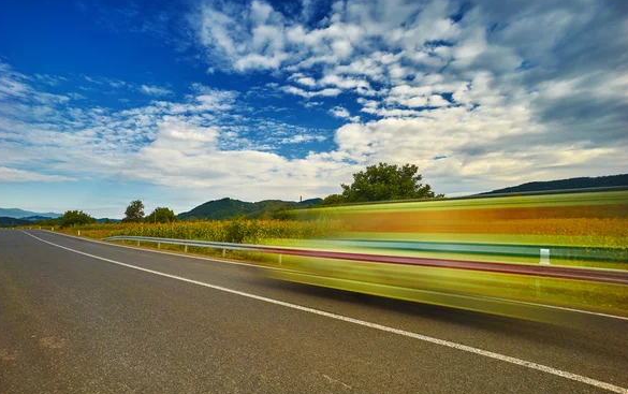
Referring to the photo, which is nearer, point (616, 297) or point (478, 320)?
point (478, 320)

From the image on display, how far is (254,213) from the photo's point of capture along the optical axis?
1964 centimetres

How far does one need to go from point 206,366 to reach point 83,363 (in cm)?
123

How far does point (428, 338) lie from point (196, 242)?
13416mm

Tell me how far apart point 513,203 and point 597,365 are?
1916 mm

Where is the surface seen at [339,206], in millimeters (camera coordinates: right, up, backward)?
(500, -196, -6285)

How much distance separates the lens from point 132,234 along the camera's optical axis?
2934 centimetres

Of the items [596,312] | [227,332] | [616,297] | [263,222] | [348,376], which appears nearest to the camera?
[348,376]

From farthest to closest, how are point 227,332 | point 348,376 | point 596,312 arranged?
point 596,312
point 227,332
point 348,376

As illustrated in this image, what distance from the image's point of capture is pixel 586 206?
385 cm

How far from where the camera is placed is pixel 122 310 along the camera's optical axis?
4.85 m

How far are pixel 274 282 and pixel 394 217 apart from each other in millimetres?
3442

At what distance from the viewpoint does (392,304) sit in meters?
5.34

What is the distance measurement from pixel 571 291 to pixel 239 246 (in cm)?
977

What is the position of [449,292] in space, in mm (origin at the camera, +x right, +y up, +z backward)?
(1896, -1345, -4534)

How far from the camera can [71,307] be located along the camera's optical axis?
16.6 feet

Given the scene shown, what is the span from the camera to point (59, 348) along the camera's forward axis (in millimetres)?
3452

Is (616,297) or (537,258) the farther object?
(616,297)

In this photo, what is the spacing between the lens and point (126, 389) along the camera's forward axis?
2.61m

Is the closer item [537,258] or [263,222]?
[537,258]

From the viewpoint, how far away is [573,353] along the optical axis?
10.9 ft

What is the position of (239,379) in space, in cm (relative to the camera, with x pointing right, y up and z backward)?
(-63, -156, -274)

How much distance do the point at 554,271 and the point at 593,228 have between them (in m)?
0.69
